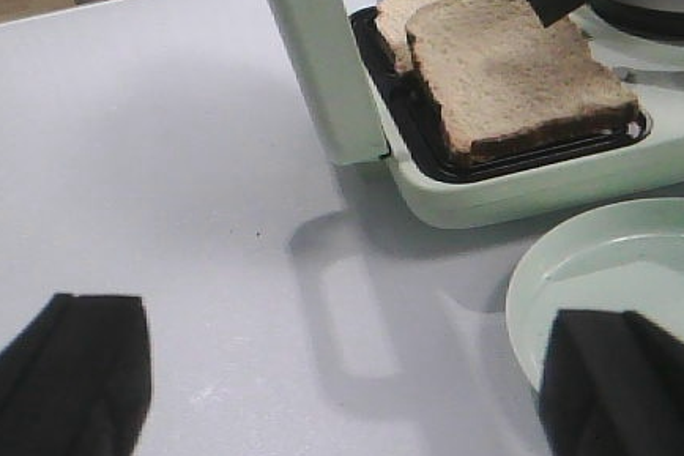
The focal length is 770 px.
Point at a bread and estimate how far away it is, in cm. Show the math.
Position in the image: (513, 84)
Edge pixels: (426, 88), (586, 46)
Apparent size = √((586 − 426)² + (88 − 46)²) = 165 px
Physical size ≈ 10.0 cm
Depth = focal length × physical size / apparent size = 770 × 10.0 / 165 = 46.7 cm
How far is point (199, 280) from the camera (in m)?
0.47
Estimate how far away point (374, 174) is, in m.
0.53
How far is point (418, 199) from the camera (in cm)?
42.6
